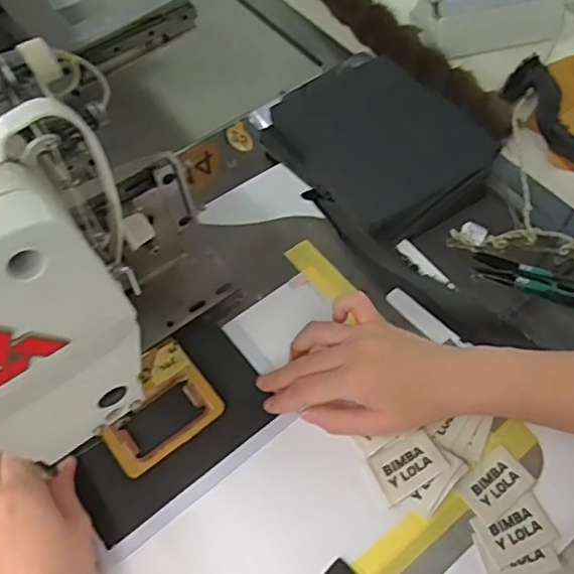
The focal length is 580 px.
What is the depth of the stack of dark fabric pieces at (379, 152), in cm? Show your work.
Edge pixels: (306, 83), (462, 208)
Physical size ≈ 18.7 cm
Size in pixels = √((462 - 306)² + (208 - 83)²) = 200 px
Distance = focal length · physical size / size in pixels = 580 · 18.7 / 200 = 54.2 cm
